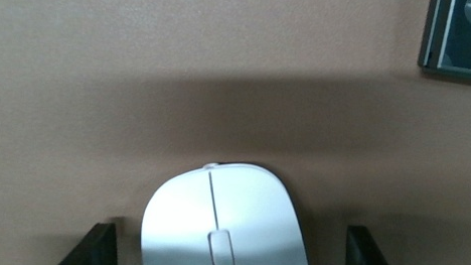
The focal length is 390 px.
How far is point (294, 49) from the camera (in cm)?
15.2
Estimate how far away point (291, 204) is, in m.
0.146
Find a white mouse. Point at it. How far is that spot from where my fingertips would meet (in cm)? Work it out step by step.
Where the fingertips would meet: at (232, 234), depth ≈ 16.4 cm
White mouse: at (225, 261), depth ≈ 14.2 cm
Forward = object depth − fingertip depth = 14.2 − 16.4 = -2.2 cm
Right of the fingertips ≈ -0.1 cm
Down from the fingertips ≈ 0.2 cm
Distance = √(forward² + right² + down²) = √((-2.2)² + (-0.1)² + 0.2²) = 2.2 cm
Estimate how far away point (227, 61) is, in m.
0.151
